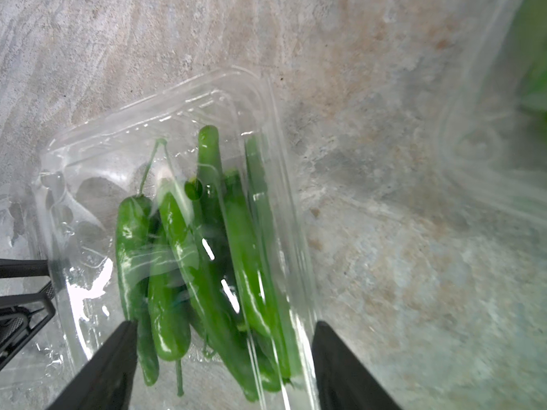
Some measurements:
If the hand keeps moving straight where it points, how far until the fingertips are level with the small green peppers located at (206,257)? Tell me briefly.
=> About 4.7cm.
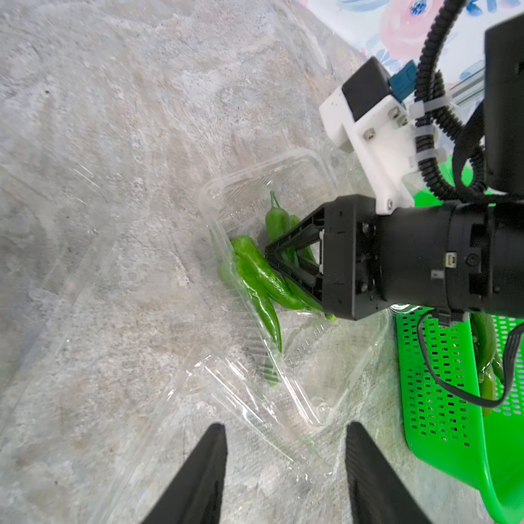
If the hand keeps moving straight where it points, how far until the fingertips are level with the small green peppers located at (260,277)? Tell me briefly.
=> About 13.7cm.
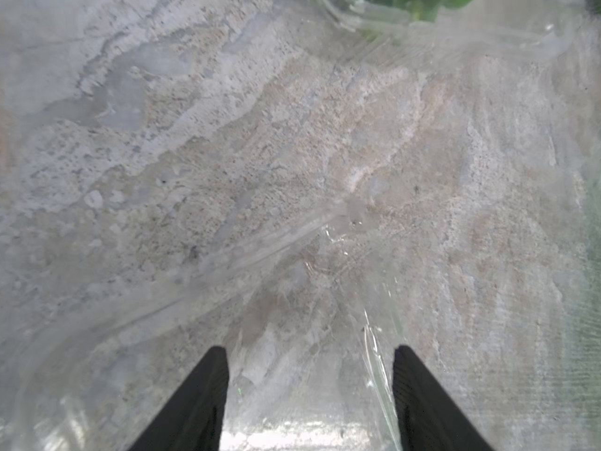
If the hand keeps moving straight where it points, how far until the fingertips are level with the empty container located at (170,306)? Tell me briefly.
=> About 2.6cm.
